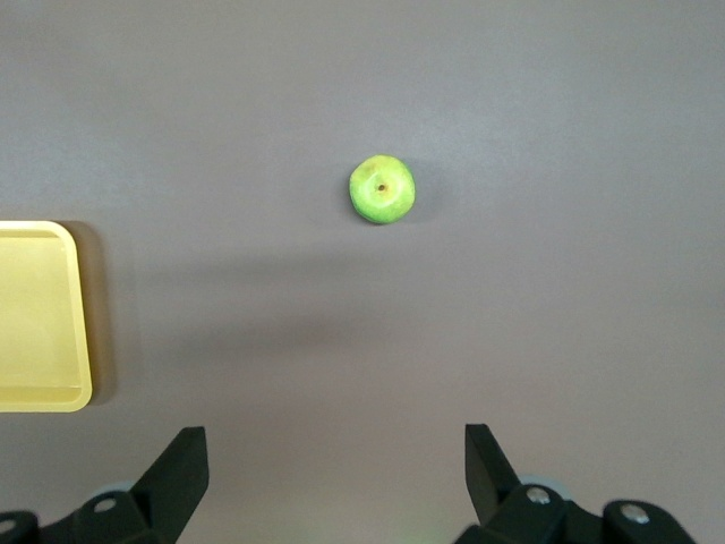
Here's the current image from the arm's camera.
* **apple (x, y):** (381, 188)
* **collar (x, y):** Not in the image
* **the surface at (127, 226) range from camera (millimetres):** 585
